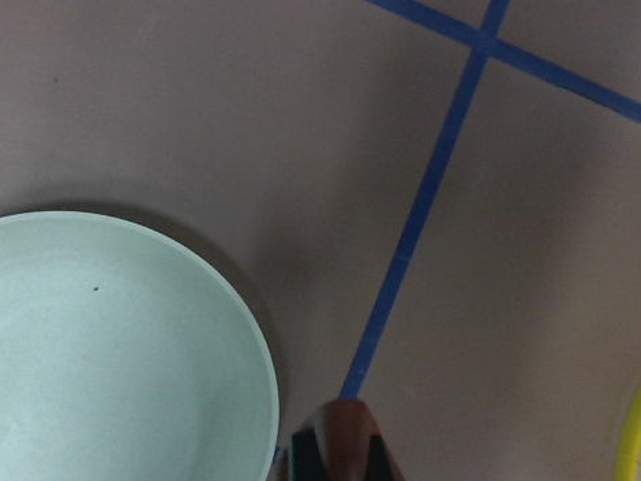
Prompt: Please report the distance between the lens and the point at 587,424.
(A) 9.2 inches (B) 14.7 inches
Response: B

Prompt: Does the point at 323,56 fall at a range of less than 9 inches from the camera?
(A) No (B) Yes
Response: A

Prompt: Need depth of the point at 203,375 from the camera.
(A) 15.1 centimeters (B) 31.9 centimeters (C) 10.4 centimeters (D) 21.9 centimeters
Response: B

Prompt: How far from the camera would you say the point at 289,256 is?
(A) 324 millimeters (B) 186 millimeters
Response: A

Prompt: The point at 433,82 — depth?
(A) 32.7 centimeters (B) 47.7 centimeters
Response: A

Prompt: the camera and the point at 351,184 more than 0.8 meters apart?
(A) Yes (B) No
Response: B

